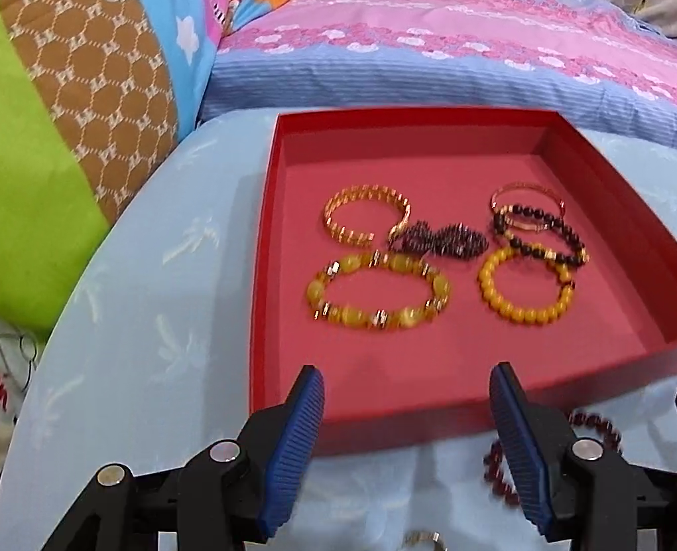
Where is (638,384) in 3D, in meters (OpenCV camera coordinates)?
(0.153, 0.059, 0.165)

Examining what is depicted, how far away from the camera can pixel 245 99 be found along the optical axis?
0.458 metres

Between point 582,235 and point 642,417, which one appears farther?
point 582,235

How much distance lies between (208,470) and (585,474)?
0.075m

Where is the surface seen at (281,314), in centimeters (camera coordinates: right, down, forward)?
(-3.2, 2.2, 22.7)

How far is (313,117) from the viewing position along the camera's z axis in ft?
0.981

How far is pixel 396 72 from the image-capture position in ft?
1.367

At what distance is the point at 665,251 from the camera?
0.191 meters

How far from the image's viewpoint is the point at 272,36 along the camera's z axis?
1.622 feet

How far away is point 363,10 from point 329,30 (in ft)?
0.484

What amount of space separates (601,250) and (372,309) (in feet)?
0.562

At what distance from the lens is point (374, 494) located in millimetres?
161

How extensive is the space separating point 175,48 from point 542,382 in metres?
0.417

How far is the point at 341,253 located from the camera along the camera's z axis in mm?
258

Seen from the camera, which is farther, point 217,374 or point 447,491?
point 217,374

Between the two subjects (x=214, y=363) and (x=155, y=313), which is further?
(x=155, y=313)

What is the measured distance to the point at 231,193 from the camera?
0.312 meters

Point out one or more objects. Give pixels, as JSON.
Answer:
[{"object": "dark beaded strand", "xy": [437, 239]}, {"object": "chunky amber bracelet", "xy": [378, 291]}, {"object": "yellow bead bracelet", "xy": [527, 287]}, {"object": "gold bangle", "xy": [366, 214]}, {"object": "black bead bracelet", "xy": [544, 232]}]
